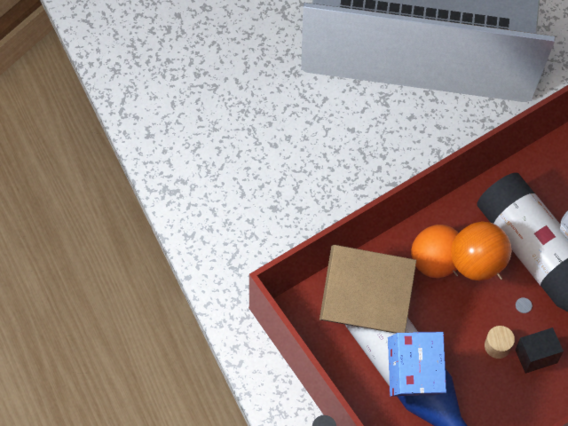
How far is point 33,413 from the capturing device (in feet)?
9.518

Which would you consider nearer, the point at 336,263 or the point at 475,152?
the point at 336,263

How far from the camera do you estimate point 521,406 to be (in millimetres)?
2137

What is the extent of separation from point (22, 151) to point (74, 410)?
567 mm

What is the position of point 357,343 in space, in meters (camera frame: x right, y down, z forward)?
(0.103, 0.182, 2.173)

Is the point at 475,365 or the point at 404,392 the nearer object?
the point at 404,392

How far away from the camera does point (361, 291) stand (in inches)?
81.62

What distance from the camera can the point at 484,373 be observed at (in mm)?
2157

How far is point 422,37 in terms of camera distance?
2.192 metres

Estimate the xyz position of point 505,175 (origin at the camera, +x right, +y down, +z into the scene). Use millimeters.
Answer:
(328, -56, 2296)

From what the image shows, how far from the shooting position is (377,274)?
6.821 feet

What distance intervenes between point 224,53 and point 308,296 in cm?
42.4

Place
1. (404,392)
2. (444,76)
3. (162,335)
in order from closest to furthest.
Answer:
(404,392) → (444,76) → (162,335)

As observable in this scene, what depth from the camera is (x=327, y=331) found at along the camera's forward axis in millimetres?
2179

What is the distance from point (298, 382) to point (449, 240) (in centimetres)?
28.8

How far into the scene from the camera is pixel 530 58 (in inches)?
86.77

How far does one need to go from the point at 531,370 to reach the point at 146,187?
0.614 m
